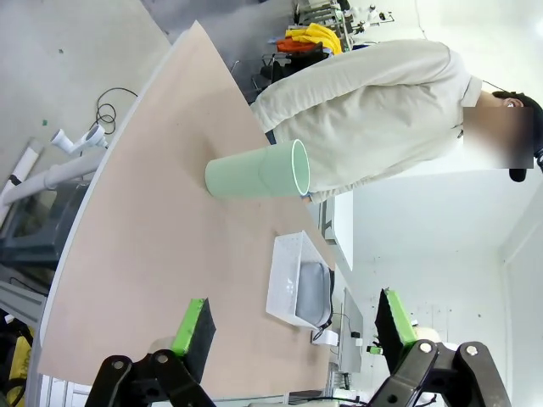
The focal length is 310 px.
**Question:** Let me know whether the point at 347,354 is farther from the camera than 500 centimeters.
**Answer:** No.

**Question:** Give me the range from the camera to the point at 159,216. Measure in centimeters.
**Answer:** About 39.5 centimeters from the camera.

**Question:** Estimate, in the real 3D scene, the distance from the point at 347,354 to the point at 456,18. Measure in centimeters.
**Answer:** Roughly 525.6 centimeters in a straight line.

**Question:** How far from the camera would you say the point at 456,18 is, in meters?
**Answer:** Around 3.696 meters.

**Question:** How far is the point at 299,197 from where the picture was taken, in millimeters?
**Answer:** Depth: 966 millimeters.

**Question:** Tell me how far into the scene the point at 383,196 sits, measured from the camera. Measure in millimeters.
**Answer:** 2636 millimeters from the camera.

